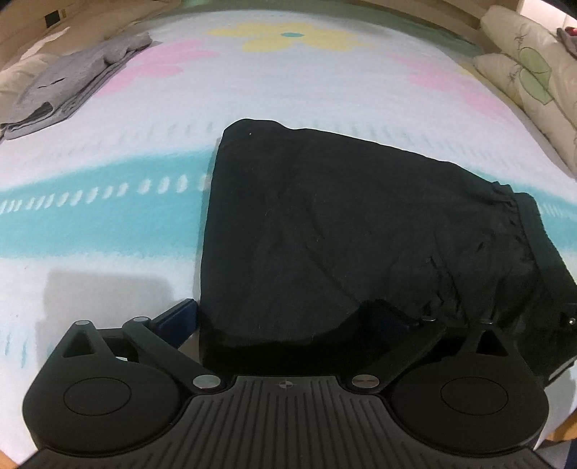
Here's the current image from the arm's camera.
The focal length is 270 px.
Seen from the camera, the surface at (104, 110) lies at a depth of twenty-four centimetres.
The surface at (475, 306) sits fourteen centimetres from the camera.
The camera sees the surface at (475, 373) at a depth of six centimetres.
The distance from the camera to the surface at (105, 73) is twenty-nine centimetres.
